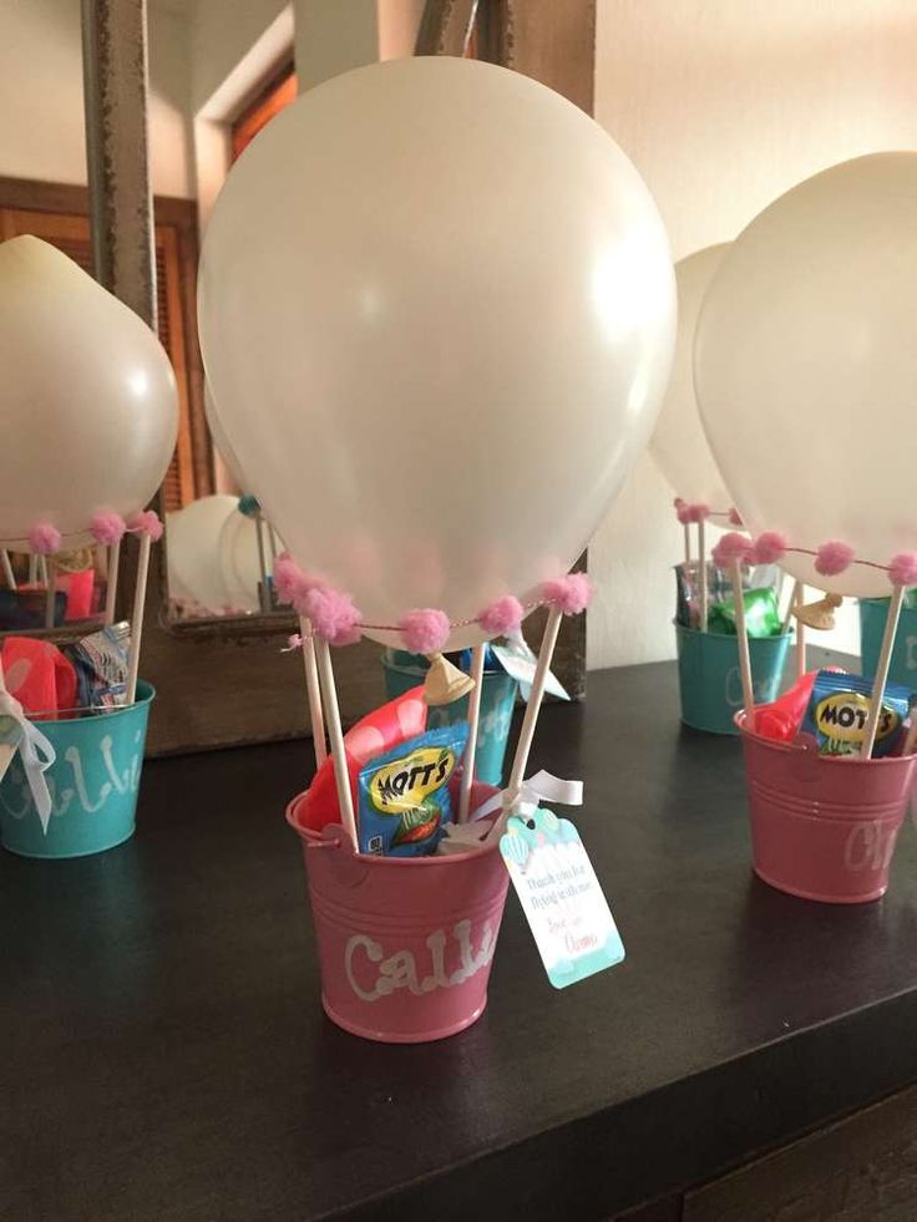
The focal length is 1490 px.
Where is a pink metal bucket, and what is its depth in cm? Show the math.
Pixel: (401, 936)
Edge pixels: (302, 794), (466, 1025)
Apparent size = sqrt((466 - 302)**2 + (1025 - 794)**2) = 283 px
Real size ~ 14.4 cm
Distance from the camera = focal length * real size / apparent size = 1490 * 14.4 / 283 = 75.8 cm
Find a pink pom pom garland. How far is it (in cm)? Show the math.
Pixel: (416, 622)
Edge pixels: (282, 599), (583, 609)
Apparent size = sqrt((583 - 282)**2 + (609 - 599)**2) = 301 px
Real size ~ 14.2 cm
Distance from the camera = focal length * real size / apparent size = 1490 * 14.2 / 301 = 70.3 cm
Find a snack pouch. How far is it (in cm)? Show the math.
Pixel: (363, 751)
Edge pixels: (303, 822), (422, 685)
Apparent size = sqrt((422 - 303)**2 + (822 - 685)**2) = 181 px
Real size ~ 10.0 cm
Distance from the camera = focal length * real size / apparent size = 1490 * 10.0 / 181 = 82.3 cm
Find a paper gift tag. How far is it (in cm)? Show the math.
Pixel: (560, 897)
Edge pixels: (528, 816), (592, 974)
Apparent size = sqrt((592 - 528)**2 + (974 - 816)**2) = 170 px
Real size ~ 8.5 cm
Distance from the camera = focal length * real size / apparent size = 1490 * 8.5 / 170 = 74.5 cm
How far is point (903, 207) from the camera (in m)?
0.839
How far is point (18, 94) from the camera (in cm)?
103.2
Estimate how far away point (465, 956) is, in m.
0.760
